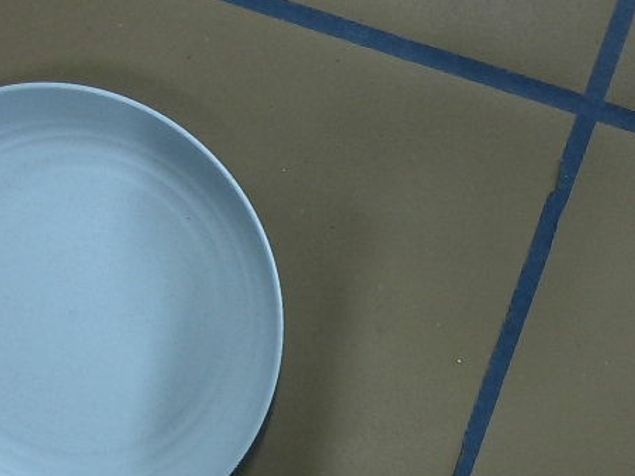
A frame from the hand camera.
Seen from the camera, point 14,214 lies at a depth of 339 millimeters.
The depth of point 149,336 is 339 millimeters.
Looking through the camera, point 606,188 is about 312 millimeters away.
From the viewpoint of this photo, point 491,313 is 322 millimeters away.
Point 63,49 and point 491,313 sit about 255 millimeters from each other.
